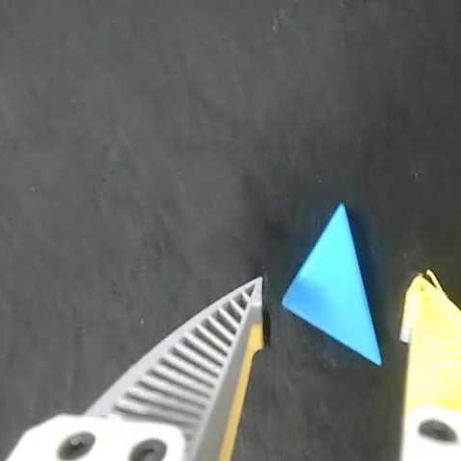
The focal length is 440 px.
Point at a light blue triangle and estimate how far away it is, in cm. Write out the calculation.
Location: (333, 289)
Edges: (281, 302), (363, 283)
Size in pixels = √((363 - 281)² + (302 - 283)²) = 84 px
Actual size ≈ 2.5 cm
Depth = focal length · actual size / size in pixels = 440 · 2.5 / 84 = 13.1 cm
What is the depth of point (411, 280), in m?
0.131
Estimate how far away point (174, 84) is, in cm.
13.1
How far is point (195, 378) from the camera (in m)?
0.088
